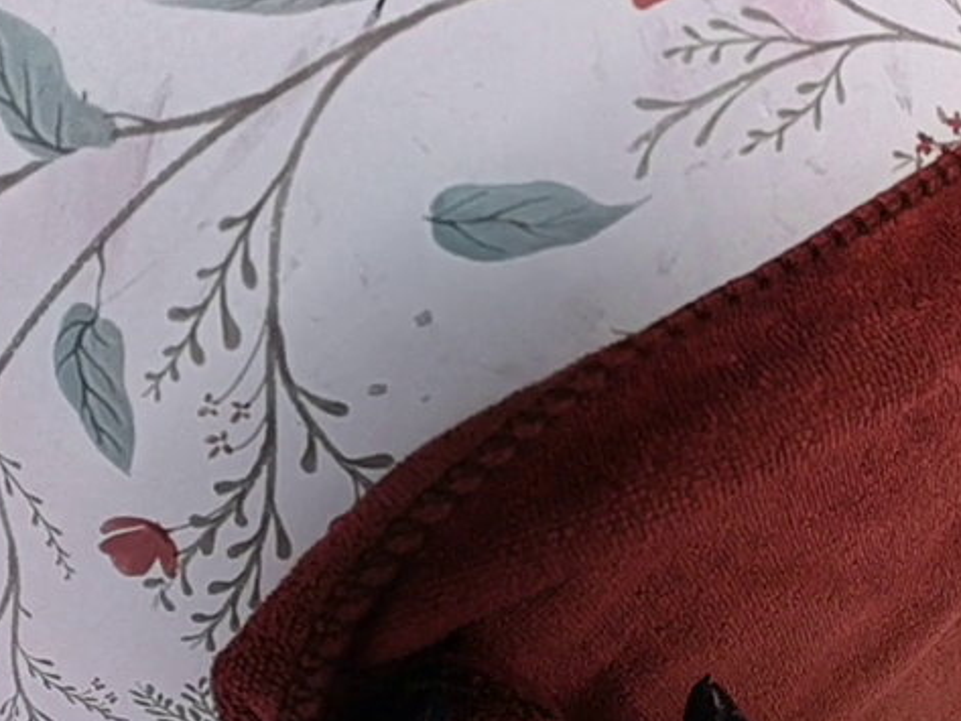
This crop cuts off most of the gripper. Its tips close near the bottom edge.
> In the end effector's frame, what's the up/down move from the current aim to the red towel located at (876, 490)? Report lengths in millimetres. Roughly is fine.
15 mm up.
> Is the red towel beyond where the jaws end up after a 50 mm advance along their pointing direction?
No.
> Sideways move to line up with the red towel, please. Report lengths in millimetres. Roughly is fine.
58 mm right.
